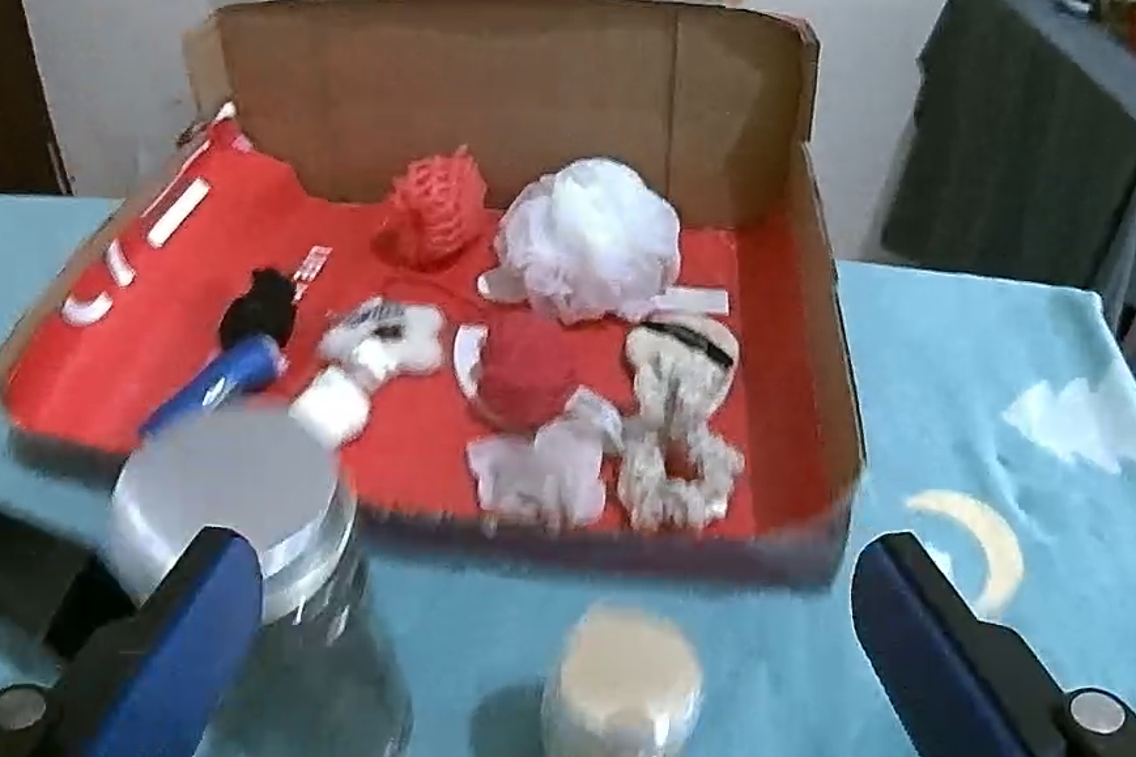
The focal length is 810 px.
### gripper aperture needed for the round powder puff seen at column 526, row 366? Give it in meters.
0.04 m.

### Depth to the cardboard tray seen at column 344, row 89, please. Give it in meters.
0.46 m.

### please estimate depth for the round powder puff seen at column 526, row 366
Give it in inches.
13 in.

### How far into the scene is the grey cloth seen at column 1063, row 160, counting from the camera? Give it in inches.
29 in.

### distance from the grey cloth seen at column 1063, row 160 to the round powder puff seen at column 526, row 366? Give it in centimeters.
73 cm.

